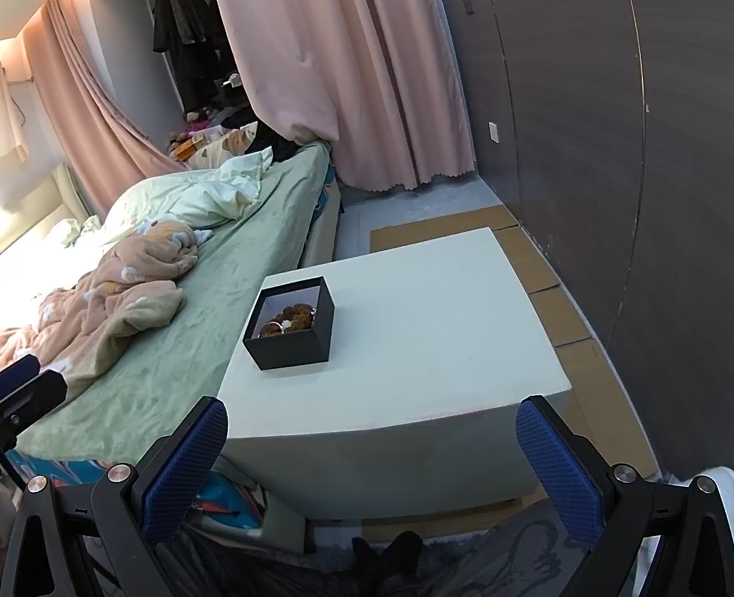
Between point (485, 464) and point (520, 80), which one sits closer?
point (485, 464)

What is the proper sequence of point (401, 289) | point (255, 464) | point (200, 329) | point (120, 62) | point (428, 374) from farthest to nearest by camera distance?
point (120, 62) → point (200, 329) → point (401, 289) → point (255, 464) → point (428, 374)

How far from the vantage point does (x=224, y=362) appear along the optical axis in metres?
0.501

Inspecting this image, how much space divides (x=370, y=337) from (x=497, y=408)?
0.200 meters

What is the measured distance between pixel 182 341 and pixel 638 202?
94.2 centimetres

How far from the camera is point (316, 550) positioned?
59.5cm

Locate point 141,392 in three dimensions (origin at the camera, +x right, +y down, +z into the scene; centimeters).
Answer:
(-39.5, 16.2, 49.1)

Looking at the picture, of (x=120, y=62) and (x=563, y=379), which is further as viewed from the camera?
(x=120, y=62)

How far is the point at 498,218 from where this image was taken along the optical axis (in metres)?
1.471

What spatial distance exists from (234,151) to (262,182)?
0.713 m

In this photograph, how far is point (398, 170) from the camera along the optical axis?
1.821m

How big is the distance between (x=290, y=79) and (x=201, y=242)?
1.092 m

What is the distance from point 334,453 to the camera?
0.378 meters

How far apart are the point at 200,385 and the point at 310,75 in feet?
5.364

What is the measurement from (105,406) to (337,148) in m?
1.675

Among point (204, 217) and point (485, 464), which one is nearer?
point (485, 464)

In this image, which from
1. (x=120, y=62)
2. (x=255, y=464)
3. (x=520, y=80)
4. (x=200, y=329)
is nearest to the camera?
(x=255, y=464)

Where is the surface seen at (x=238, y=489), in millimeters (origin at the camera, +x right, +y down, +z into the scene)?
(-187, 274, 417)

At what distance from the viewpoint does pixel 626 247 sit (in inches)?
24.04

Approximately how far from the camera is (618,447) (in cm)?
57.4

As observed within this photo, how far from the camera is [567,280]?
0.997m

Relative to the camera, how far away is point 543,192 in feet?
3.385

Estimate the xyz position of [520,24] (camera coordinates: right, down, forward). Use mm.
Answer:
(462, -831, 713)
